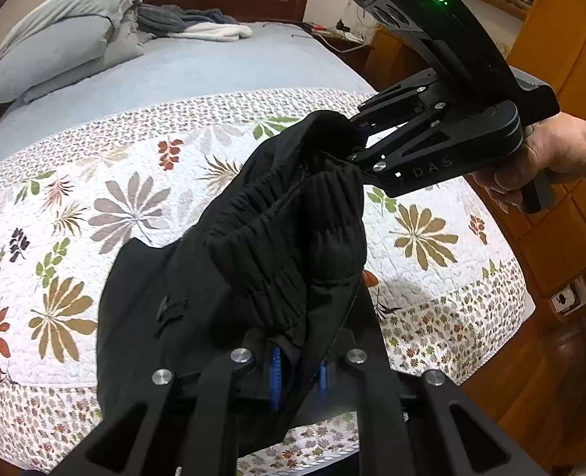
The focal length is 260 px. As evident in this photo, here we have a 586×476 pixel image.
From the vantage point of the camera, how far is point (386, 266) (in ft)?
1.183

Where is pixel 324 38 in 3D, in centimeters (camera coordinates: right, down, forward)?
(20.3, -134.2, 132.7)

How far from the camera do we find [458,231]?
17.03 inches

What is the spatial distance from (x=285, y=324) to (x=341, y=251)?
3.5cm

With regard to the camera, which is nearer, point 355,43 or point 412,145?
point 412,145

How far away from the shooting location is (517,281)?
391 mm

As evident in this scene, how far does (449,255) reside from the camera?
39.2 cm

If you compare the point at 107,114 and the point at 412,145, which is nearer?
the point at 412,145

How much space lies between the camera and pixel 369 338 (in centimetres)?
26.2

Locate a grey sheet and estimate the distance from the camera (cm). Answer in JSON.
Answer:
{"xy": [214, 64], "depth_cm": 71.6}

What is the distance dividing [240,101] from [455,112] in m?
0.595

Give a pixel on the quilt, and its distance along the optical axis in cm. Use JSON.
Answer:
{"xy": [138, 205], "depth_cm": 37.6}

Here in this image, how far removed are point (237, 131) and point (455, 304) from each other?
52.9 cm

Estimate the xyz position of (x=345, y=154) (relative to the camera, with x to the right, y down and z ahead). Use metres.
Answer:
(0.034, -0.055, 0.158)

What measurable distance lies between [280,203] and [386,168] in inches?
2.18

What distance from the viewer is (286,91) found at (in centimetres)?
64.1

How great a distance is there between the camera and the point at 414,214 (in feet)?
1.411

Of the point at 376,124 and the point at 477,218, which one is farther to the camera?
the point at 477,218

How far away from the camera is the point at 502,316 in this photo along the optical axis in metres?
0.348
